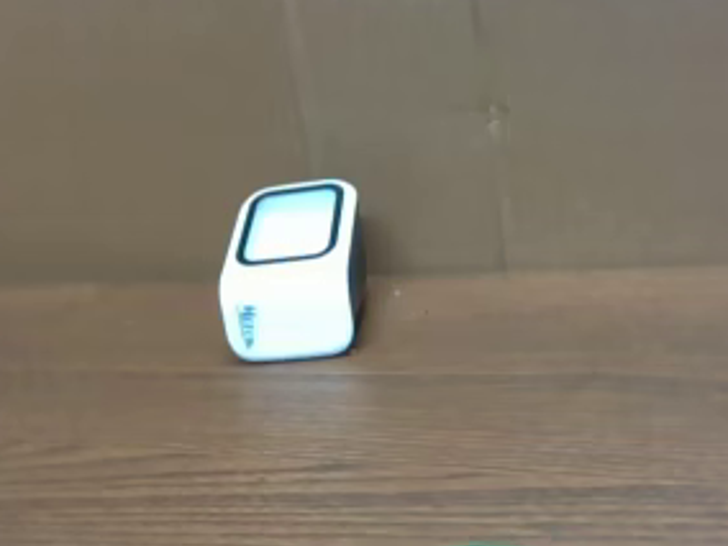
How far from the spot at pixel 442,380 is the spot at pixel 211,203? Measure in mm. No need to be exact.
~307 millimeters
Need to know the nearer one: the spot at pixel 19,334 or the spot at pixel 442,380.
the spot at pixel 442,380
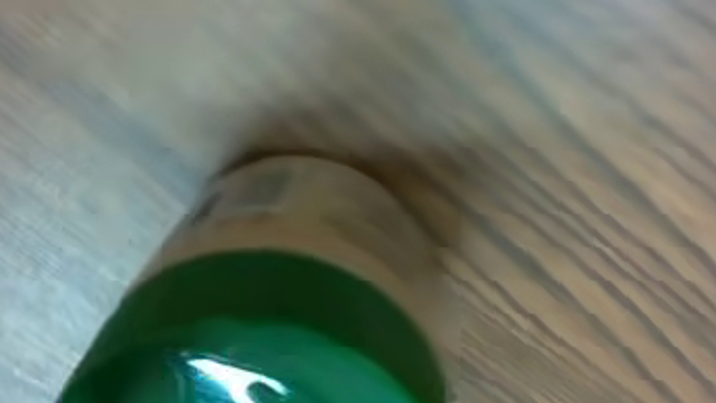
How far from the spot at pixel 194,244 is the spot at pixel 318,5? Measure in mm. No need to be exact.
~68 millimeters
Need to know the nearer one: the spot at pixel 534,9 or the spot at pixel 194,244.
the spot at pixel 194,244
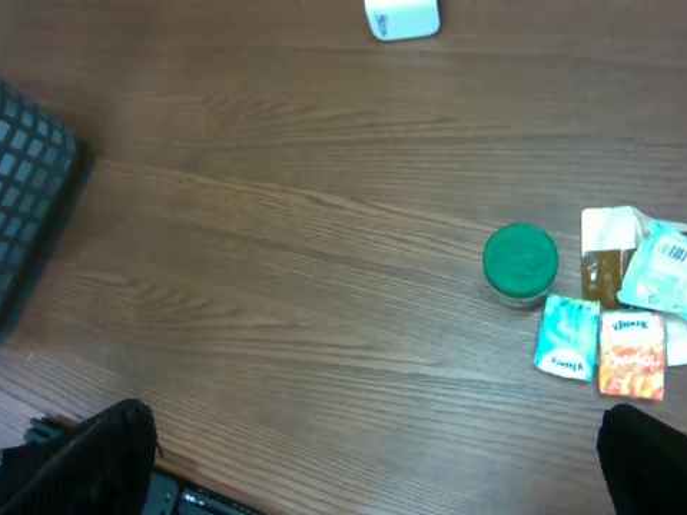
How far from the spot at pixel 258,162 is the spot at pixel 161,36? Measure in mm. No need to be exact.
~321 millimeters
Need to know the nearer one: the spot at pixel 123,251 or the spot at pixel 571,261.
the spot at pixel 571,261
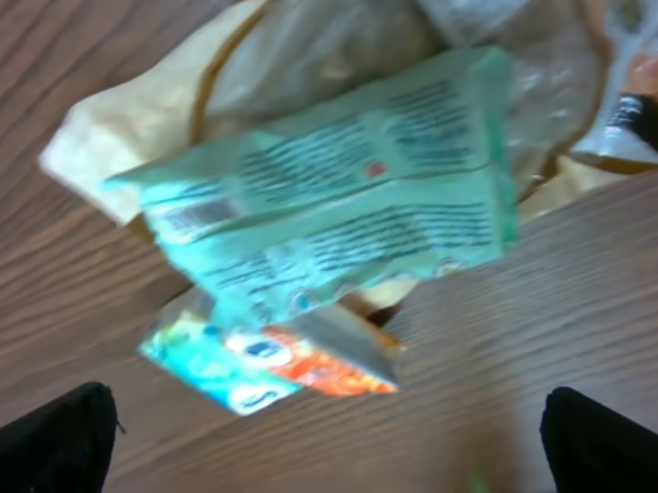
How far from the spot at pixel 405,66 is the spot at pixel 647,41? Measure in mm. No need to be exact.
~70 millimeters
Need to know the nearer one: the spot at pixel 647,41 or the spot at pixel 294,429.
the spot at pixel 647,41
